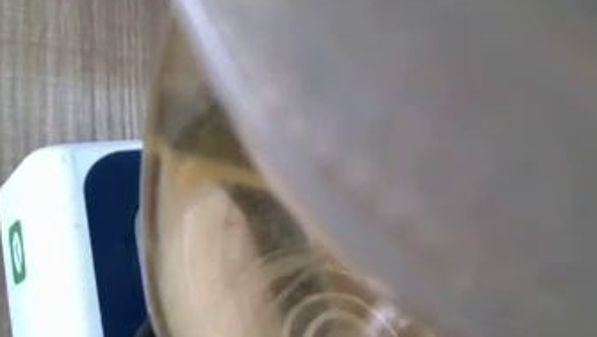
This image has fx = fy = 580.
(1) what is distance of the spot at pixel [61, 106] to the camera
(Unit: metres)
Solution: 0.221 metres.
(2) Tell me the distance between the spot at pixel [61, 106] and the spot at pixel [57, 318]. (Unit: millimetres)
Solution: 94 millimetres.
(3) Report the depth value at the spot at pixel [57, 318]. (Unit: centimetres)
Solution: 15.4 centimetres.
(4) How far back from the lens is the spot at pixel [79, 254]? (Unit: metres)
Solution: 0.154 metres.
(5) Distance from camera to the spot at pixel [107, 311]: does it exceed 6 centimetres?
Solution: Yes.
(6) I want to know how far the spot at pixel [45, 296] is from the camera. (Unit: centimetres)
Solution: 15.9 centimetres.
